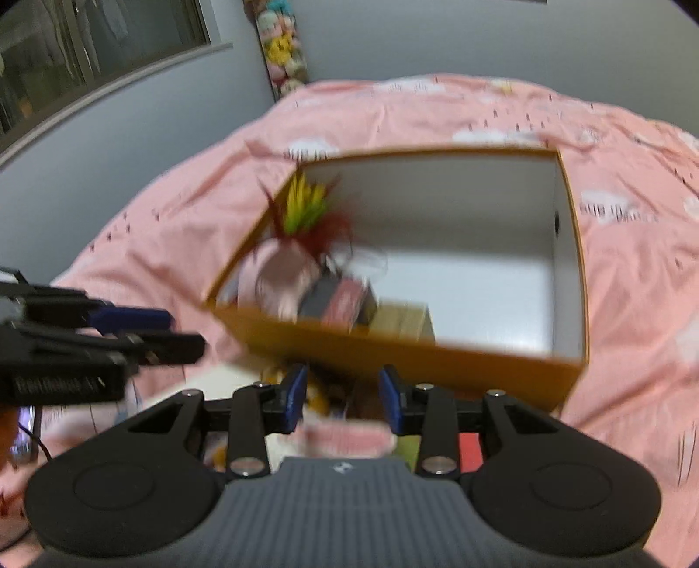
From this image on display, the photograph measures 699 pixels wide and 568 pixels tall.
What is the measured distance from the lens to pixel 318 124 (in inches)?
23.21

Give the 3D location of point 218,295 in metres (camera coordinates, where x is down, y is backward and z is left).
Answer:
(-0.001, -0.286, 0.117)

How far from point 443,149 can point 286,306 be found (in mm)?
215

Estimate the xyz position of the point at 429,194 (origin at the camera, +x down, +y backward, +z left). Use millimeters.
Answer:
(-114, -348, -95)

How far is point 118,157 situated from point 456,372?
163.4 cm

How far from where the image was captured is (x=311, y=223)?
13.05 inches

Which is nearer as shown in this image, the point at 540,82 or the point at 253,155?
the point at 253,155

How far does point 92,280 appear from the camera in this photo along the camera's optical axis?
0.901ft

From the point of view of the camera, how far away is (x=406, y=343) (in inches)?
7.44

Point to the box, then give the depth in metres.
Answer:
(437, 363), 0.195 metres

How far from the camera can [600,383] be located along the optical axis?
180mm

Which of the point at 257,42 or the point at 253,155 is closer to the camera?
the point at 253,155

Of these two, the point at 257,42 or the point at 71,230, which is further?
the point at 257,42

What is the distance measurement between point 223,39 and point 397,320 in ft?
6.976

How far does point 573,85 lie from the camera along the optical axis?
1.284 meters

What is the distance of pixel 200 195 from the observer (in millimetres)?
556

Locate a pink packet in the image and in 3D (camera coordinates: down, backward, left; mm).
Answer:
[345,437], at (87, -189, 0)

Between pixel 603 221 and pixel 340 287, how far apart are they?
42.3 cm

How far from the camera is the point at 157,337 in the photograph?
0.149 m
